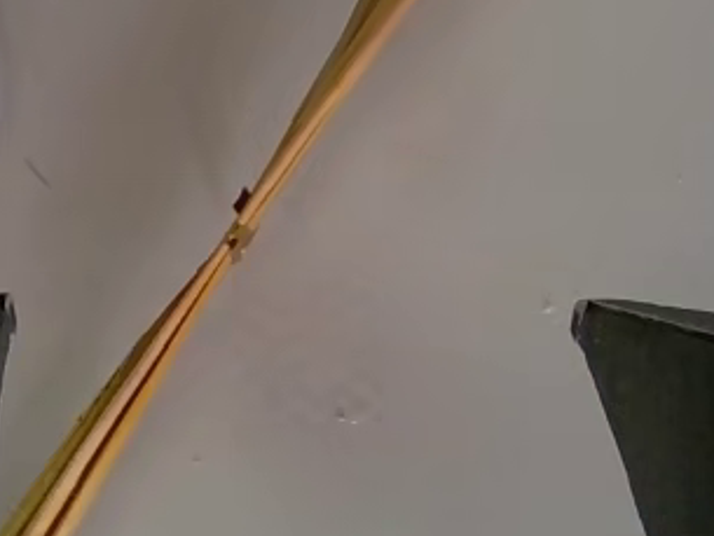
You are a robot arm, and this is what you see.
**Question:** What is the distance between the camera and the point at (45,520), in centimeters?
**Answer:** 13.3 cm

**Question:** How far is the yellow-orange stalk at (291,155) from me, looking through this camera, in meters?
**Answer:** 0.144 m

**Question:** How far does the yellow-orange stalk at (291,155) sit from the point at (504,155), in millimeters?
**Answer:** 38 mm

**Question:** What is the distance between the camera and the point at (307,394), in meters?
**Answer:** 0.154 m

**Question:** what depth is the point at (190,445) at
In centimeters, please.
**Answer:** 15.1 cm

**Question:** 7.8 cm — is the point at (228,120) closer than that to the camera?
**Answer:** no

